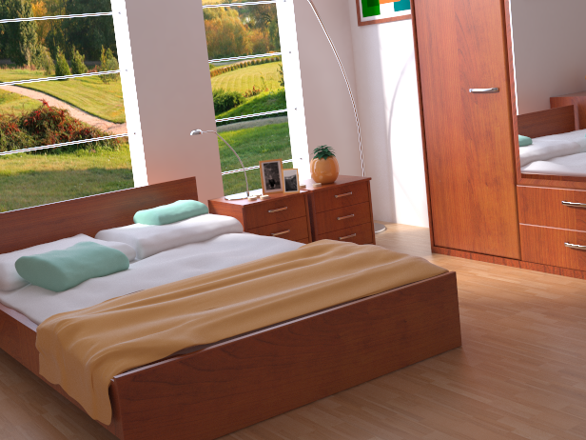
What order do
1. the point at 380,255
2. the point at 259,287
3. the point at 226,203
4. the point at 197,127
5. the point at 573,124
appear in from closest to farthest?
1. the point at 259,287
2. the point at 380,255
3. the point at 573,124
4. the point at 226,203
5. the point at 197,127

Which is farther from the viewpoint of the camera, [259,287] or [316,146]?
[316,146]

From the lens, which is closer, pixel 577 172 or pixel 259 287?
pixel 259 287

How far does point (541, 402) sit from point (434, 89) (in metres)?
2.20

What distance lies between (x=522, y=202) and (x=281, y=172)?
1.31 metres

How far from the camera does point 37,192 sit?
6660mm

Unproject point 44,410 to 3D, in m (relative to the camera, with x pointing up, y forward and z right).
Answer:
(-0.70, 3.09, -0.91)

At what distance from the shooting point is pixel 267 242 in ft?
13.3

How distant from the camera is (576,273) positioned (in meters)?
4.10

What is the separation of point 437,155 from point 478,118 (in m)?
0.37

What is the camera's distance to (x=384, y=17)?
5.43 metres

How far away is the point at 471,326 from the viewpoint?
3.57 meters

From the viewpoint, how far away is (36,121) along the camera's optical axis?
6593 mm

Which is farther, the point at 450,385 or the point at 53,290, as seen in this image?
the point at 53,290

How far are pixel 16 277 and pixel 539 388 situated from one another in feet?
7.17

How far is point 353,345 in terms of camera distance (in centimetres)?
303

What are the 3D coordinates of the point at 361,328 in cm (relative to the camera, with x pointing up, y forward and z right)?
(-38, 304, 24)

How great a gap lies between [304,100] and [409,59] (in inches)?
28.5

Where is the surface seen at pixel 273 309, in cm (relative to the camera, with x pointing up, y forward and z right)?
(-31, 296, -7)

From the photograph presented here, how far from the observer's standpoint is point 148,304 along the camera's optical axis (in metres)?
3.12

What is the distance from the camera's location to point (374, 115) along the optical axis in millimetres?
5708

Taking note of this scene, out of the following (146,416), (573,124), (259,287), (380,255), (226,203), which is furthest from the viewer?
(226,203)

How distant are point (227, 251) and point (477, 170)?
1.41 m
